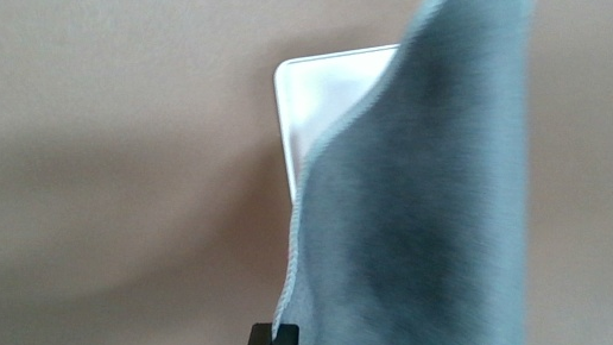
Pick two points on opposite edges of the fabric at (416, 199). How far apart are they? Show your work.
Physical span ≈ 10.7 cm
Edge pixels: (298, 196), (524, 202)
Span in the image = √((524 - 298)² + (202 - 196)²) = 226 px
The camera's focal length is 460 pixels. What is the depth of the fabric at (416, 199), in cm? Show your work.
Distance = focal length · physical span / span in the image = 460 · 10.7 / 226 = 21.8 cm
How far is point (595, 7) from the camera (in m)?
0.351
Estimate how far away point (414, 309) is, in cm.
22.2
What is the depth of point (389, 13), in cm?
28.6
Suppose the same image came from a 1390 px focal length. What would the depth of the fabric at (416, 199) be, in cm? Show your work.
Distance = focal length · physical span / span in the image = 1390 · 10.7 / 226 = 65.8 cm
